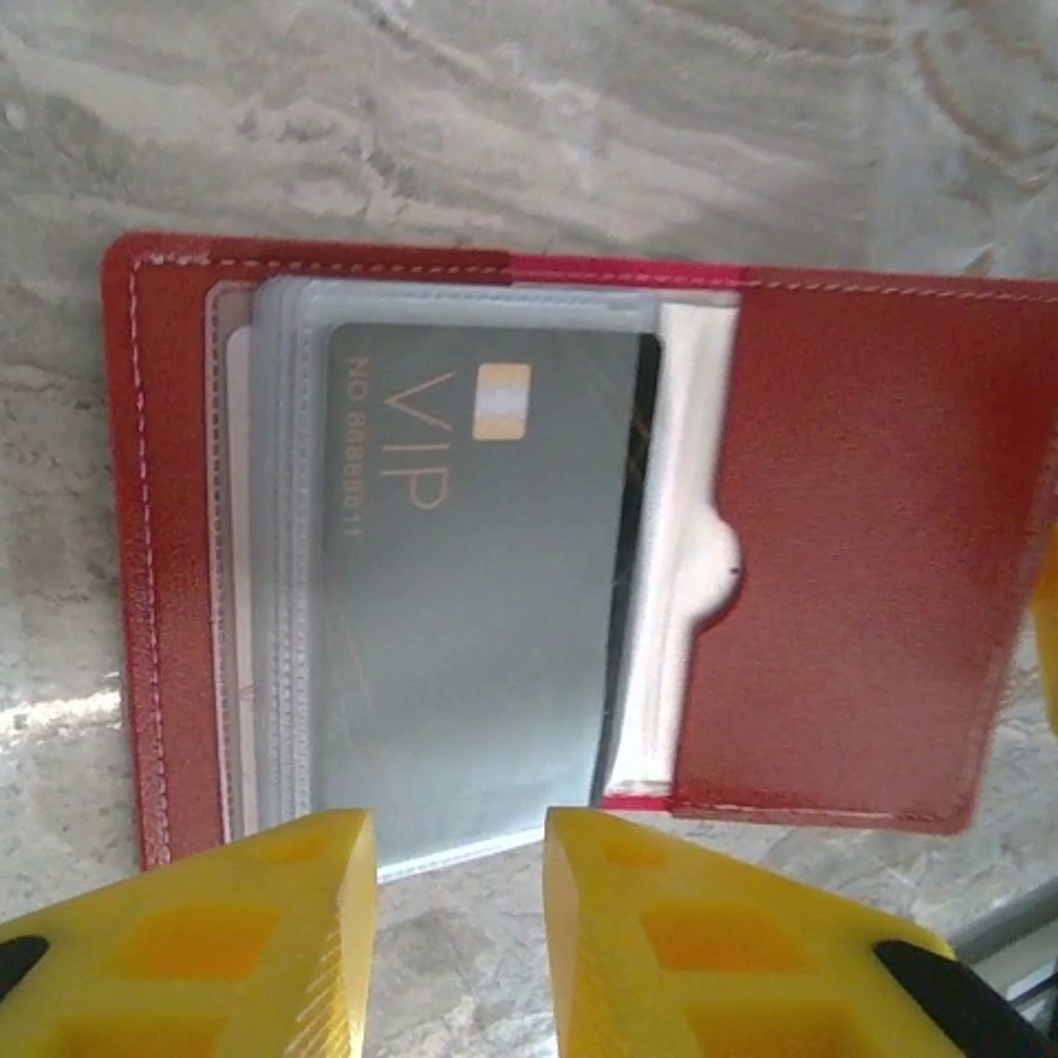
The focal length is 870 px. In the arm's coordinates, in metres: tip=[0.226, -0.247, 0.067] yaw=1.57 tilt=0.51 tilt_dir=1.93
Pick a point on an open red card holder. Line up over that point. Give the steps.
Open red card holder: at (878, 552)
Where the gripper would land: (338, 709)
Offset right in the image: about 0.094 m
Offset up in the image: about 0.014 m
Image right, in the arm's axes = (cos(yaw), sin(yaw)) = (cos(1.57), sin(1.57)) = (0.001, 1.000)
Image up, in the arm's axes = (-sin(yaw), cos(yaw)) = (-1.000, 0.001)
Move = offset right * image right + offset up * image up = 0.094 * (0.001, 1.000) + 0.014 * (-1.000, 0.001) = (-0.014, 0.094) m
Goal = tip + move = (0.226, -0.247) + (-0.014, 0.094) = (0.212, -0.153) m
Length of the move = sqrt((-0.014)^2 + 0.094^2) = 0.095 m
Lined up before the move (within 0.02 m)? 0.095 >= 0.02, so no
